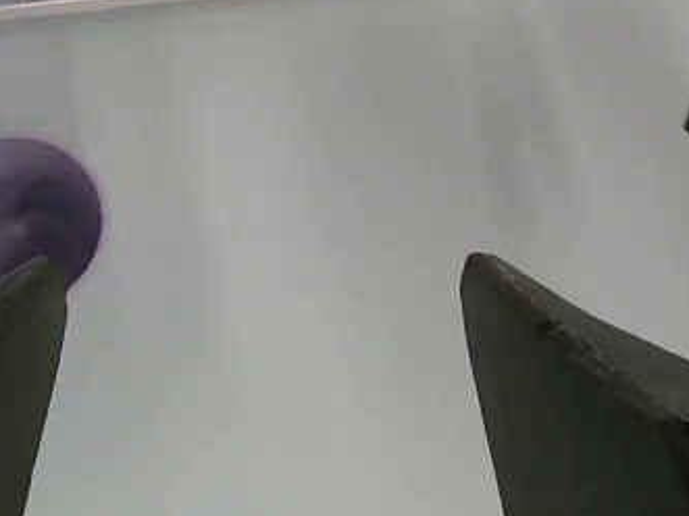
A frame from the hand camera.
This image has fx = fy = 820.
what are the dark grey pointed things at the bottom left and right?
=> gripper fingers
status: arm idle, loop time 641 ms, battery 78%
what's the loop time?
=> 641 ms
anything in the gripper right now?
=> No, the jaws are open with nothing between them.
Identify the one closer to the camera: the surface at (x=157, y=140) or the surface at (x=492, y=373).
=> the surface at (x=492, y=373)
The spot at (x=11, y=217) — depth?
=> 16.6 in
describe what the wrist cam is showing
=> Two dark gripper fingers are open over a plain pale grey-white surface, with a round purple object partly in view at the left edge.
